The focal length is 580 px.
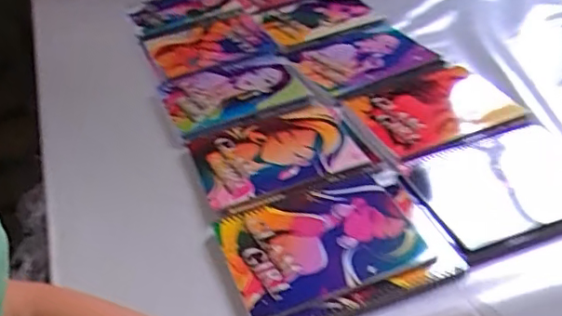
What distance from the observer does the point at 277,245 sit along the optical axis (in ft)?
1.997

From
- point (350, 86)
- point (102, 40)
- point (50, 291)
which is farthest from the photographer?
point (102, 40)

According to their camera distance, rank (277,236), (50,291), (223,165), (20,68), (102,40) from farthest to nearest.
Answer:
(20,68) > (102,40) > (223,165) > (277,236) > (50,291)

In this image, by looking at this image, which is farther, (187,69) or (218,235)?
(187,69)

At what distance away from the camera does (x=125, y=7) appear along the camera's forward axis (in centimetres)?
107.9

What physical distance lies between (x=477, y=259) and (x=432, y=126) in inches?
8.76

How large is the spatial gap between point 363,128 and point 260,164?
150 millimetres

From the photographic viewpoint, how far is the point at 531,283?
56.7 centimetres

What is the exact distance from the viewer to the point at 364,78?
33.14 inches

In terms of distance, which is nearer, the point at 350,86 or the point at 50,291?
the point at 50,291

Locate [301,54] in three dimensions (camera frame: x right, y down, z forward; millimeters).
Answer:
(31, -159, 889)

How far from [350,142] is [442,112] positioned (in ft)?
0.438

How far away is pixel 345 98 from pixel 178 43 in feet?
1.062

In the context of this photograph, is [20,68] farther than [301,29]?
Yes

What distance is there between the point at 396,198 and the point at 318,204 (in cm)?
8.9

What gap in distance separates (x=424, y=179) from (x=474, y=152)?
62mm

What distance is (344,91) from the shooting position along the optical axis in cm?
81.4

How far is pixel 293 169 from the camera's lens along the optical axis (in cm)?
69.9

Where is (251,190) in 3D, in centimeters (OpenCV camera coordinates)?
(-3.4, 3.7, 67.8)

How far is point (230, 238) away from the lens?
0.624 m

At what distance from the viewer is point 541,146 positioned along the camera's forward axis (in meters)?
0.670

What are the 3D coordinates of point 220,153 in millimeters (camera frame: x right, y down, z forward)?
(-76, -5, 734)

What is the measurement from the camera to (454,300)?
21.66 inches
